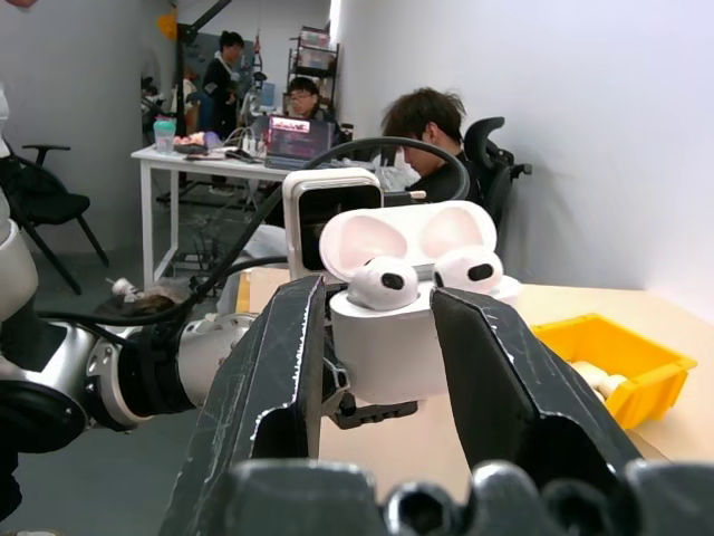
(1) Distance of the spot at (633, 382) from the lens in millimeters?
Solution: 405 mm
(2) What's the distance to the spot at (615, 369) from the camera position in millimeters?
Solution: 522 mm
(3) How far away from the viewer does the spot at (348, 359) sit in millimeters?
Solution: 133 mm
(4) How far away does the spot at (300, 489) sit from the point where this was shot in millimeters?
Solution: 45 mm
